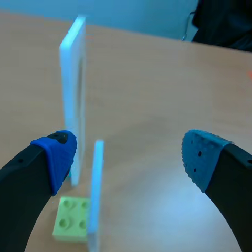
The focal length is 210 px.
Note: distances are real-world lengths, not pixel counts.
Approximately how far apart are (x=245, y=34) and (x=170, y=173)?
2.100 feet

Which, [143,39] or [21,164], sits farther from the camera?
[143,39]

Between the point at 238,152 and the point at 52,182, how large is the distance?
9.2 cm

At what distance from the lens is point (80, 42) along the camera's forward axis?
0.120m

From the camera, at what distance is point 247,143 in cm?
28.4

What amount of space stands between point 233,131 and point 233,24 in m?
0.530

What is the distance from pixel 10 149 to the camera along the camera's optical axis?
219 millimetres

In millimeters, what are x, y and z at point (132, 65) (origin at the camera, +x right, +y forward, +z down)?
(11, 368, -106)

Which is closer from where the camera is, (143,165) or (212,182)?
(212,182)

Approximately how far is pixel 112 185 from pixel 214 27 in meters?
0.703

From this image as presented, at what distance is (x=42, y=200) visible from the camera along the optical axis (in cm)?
9.8

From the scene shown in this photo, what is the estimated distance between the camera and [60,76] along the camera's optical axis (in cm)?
31.8

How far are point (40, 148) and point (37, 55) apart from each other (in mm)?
306

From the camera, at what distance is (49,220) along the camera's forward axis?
17.9cm

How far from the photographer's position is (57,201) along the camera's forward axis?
0.627 feet

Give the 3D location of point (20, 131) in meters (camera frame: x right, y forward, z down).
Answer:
(-0.126, 0.237, 0.007)

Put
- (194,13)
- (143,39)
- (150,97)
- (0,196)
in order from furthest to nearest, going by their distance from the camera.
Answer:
(194,13), (143,39), (150,97), (0,196)

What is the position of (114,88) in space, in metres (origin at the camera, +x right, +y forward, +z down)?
(-0.018, 0.318, -0.057)

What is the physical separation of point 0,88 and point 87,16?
0.666 m

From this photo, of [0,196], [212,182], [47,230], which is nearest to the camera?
[0,196]

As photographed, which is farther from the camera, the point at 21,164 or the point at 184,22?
the point at 184,22

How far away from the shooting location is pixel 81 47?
12.6 centimetres

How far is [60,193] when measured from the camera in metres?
0.197
